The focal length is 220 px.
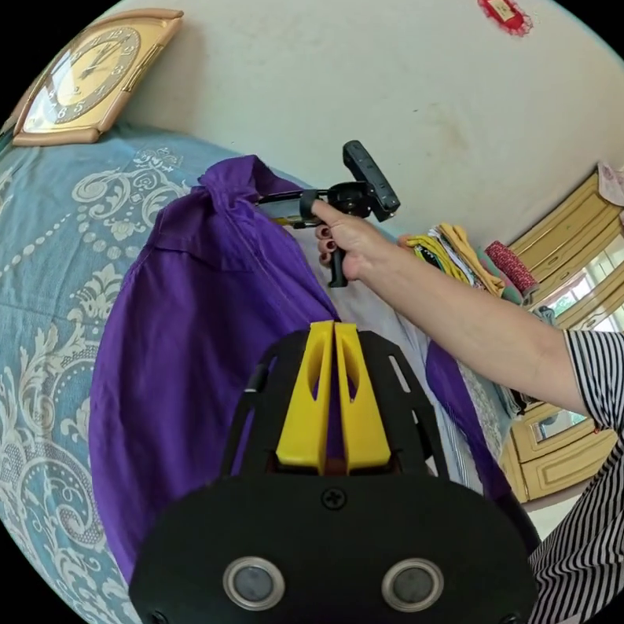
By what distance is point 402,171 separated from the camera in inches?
30.72

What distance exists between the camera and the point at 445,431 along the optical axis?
0.379m

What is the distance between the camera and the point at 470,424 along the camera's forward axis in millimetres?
400

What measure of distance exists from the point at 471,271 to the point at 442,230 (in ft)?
0.703

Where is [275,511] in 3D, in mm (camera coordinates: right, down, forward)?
(-11, 49, 40)

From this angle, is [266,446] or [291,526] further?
[266,446]

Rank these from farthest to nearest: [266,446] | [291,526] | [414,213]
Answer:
[414,213]
[266,446]
[291,526]

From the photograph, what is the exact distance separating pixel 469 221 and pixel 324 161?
1.011 meters

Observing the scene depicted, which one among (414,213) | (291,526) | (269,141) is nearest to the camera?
(291,526)

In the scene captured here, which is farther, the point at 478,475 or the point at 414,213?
the point at 414,213

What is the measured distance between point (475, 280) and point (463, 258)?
109 millimetres

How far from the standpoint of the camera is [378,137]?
0.645 meters

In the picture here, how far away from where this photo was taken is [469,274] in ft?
2.357

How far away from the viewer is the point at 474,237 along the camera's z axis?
48.53 inches

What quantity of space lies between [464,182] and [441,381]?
1047mm

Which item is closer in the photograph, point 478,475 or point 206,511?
point 206,511

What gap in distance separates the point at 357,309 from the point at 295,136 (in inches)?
24.29

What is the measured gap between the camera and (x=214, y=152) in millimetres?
510

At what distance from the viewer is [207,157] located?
0.478 m

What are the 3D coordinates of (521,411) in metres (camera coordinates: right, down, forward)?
(1.052, 0.481, 0.709)

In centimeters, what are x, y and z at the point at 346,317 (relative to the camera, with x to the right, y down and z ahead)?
(6.5, 0.9, 40.6)

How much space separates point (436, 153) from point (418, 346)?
85.2cm

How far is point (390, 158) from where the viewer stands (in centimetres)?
72.5
